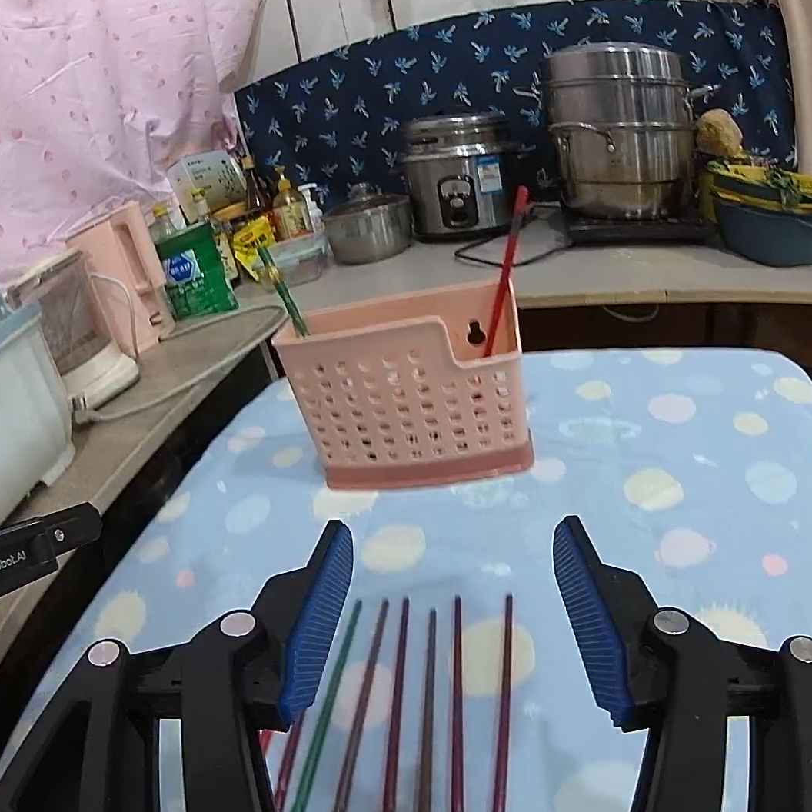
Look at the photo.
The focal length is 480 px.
To focus on the rice cooker at (462, 186) instead of the red chopstick at (504, 274), should a photographer set the lens farther or nearer?
Answer:
farther
Where, left or right, would the steel steamer pot at (623, 132) be in a left-right mirrored copy of the picture?
Answer:
left
With two side-by-side cameras at this spot, which would have the smaller pixel offset between views: the rice cooker at (462, 186) or the red chopstick at (504, 274)?
Answer:
the rice cooker
Sweeping the red chopstick at (504, 274) closer to the green chopstick at (285, 294): fingers go on which side of the red chopstick at (504, 274), left or right, in the camera view?
Answer:
right
